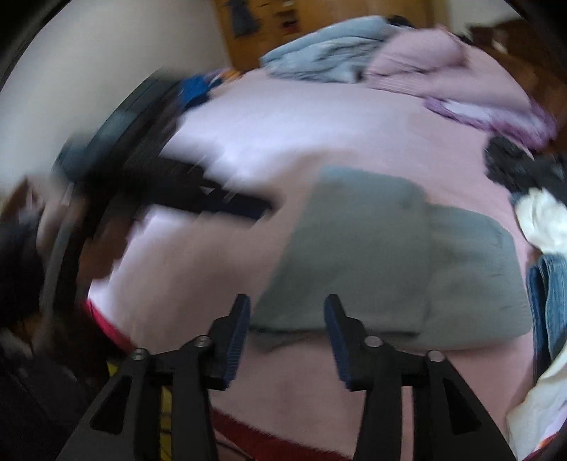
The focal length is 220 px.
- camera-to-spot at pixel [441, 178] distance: 24.8 cm
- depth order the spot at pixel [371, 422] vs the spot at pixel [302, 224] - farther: The spot at pixel [302, 224]
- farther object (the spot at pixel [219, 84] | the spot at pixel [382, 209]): The spot at pixel [219, 84]
